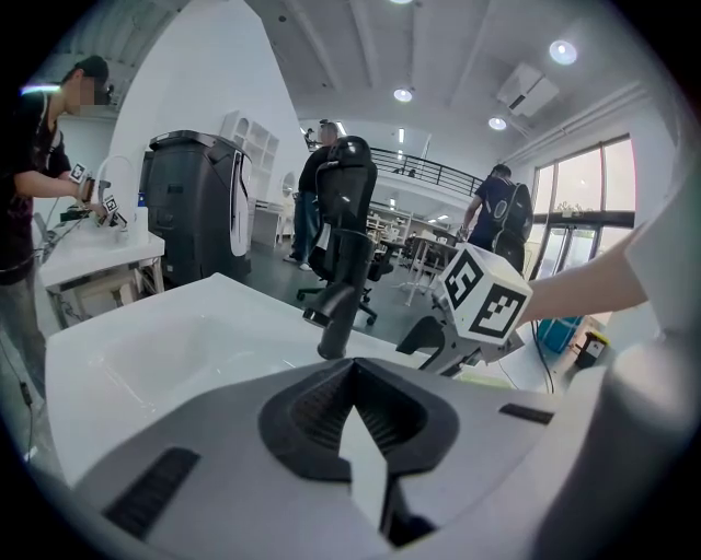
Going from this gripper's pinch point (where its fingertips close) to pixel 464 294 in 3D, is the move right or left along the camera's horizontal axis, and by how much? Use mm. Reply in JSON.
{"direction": "right", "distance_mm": 103}

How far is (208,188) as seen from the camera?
68.3 cm

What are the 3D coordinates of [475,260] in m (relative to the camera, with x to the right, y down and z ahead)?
(0.120, -0.018, 0.139)

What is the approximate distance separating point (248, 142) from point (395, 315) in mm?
2859

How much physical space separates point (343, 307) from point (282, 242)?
323.9 centimetres

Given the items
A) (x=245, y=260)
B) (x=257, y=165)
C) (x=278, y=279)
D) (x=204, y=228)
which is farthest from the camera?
(x=257, y=165)

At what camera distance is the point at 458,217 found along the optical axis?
15.926 feet

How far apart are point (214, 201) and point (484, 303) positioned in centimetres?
122.6

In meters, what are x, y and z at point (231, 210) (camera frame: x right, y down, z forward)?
(-0.813, -0.463, 0.915)

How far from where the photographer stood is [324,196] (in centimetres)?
93.9

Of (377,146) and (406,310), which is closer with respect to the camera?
(406,310)

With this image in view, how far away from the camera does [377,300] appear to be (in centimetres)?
166.8

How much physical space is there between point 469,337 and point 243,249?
1.440m

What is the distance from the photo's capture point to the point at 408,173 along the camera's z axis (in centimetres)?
504.9

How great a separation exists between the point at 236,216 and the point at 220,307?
40.95 inches

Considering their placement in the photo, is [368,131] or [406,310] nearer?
[406,310]

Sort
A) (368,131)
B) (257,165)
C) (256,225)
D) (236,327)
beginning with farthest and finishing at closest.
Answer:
(368,131) → (256,225) → (257,165) → (236,327)

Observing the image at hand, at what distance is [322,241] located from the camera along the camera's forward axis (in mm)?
960

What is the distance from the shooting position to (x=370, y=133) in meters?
4.707

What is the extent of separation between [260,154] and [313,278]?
2.119m

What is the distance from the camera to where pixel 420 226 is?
5.335 metres

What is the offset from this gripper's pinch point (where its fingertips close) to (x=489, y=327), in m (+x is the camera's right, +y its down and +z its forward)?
(0.120, -0.008, 0.016)

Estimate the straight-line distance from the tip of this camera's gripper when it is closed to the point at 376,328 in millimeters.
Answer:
1122

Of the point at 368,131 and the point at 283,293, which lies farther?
the point at 368,131

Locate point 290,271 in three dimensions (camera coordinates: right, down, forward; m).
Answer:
(-0.694, -0.084, 1.780)

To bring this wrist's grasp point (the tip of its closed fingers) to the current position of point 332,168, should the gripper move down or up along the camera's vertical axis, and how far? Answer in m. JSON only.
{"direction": "up", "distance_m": 0.674}

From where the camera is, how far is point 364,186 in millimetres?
750
